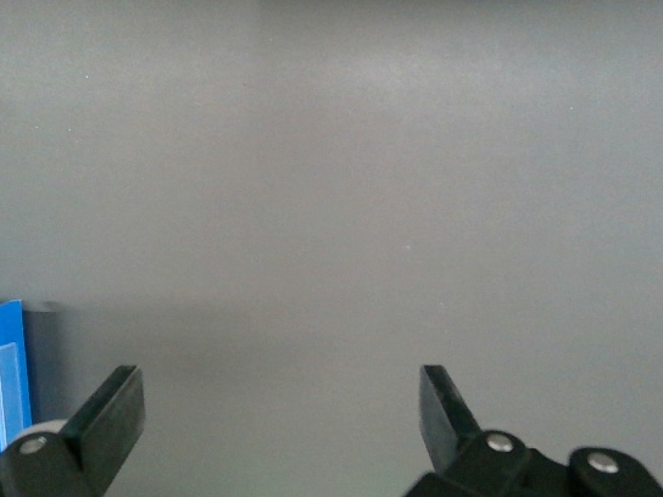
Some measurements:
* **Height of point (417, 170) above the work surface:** 0.0 cm
